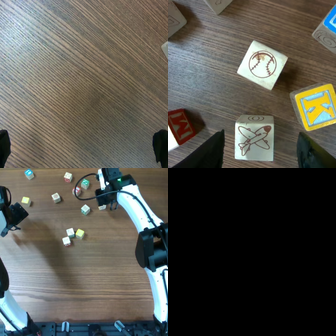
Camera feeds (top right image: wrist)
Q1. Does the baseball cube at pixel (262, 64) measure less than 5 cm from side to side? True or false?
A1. True.

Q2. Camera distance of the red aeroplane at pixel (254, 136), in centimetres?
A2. I'd say 11.5 cm.

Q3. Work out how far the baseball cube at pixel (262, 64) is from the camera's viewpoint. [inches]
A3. Depth: 4.5 in.

